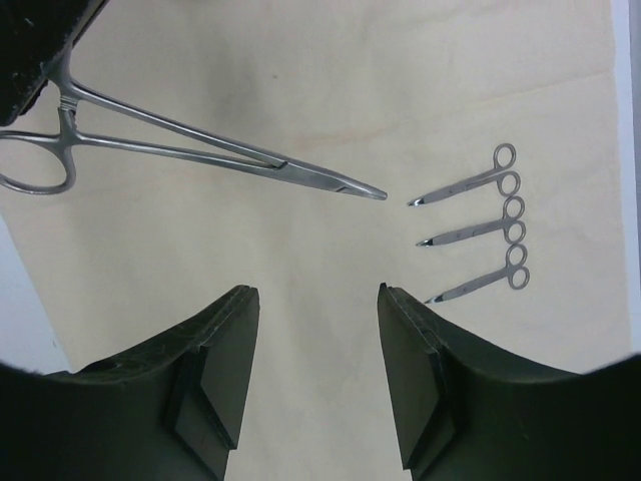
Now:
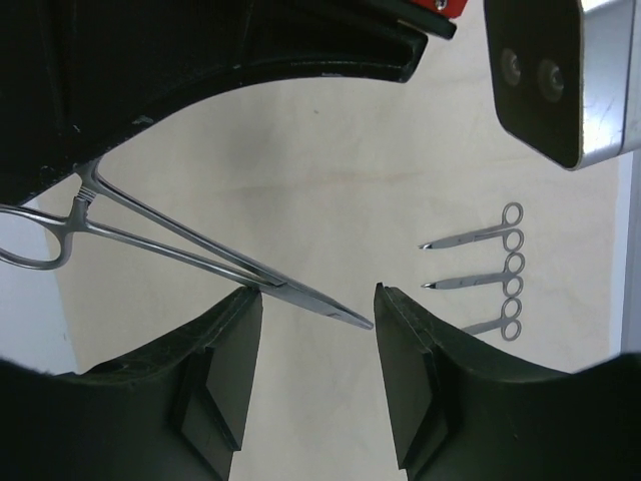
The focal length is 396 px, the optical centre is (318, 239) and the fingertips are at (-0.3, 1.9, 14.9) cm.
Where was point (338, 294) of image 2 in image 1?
[329, 265]
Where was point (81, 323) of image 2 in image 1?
[68, 325]
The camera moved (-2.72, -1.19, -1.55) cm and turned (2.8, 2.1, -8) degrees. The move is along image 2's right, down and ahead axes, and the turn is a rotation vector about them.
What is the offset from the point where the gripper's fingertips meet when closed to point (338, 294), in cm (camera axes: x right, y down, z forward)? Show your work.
In image 1: (329, 265)
Lens distortion: small
With the camera's turn undone = (329, 265) rotated by (-2.8, -2.1, 8) degrees = (309, 285)
Shift in x = 309 - 338 = -29 px
Pixels from centre = 309 - 318 = -9 px
Depth = (focal length * move right - pixels from centre * move ahead) / shift = (396 * (-2.72) - (-9) * (-1.55)) / (-29) = (-1077.12 - 13.95) / (-29) = -1091.07 / (-29) = 37.6 cm
Right of the camera = (x - centre x) * depth / focal length = (338 - 318) * 37.6 / 396 = 1.9 cm
Down from the camera = (y - centre y) * depth / focal length = (294 - 239) * 37.6 / 396 = 5.2 cm
Offset = (right, down, depth) - fingertips = (1.9, 5.2, 37.6) - (-0.3, 1.9, 14.9) = (2.2, 3.3, 22.7) cm
Between the fingers? no
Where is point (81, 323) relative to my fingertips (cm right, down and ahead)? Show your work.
In image 1: (68, 325)
Lens distortion: small
With the camera's turn undone = (68, 325) rotated by (-2.8, -2.1, 8) degrees = (33, 310)
Shift in x = 33 - 81 = -48 px
Pixels from centre = 33 - 318 = -285 px
Depth = (focal length * move right - pixels from centre * move ahead) / shift = (396 * (-2.72) - (-285) * (-1.55)) / (-48) = (-1077.12 - 441.75) / (-48) = -1518.87 / (-48) = 31.6 cm
Right of the camera ~ -19.1 cm
Down from the camera ~ 6.8 cm
Offset = (right, down, depth) - fingertips = (-19.1, 6.8, 31.6) - (-0.3, 1.9, 14.9) = (-18.8, 4.9, 16.7) cm
Between the fingers? no
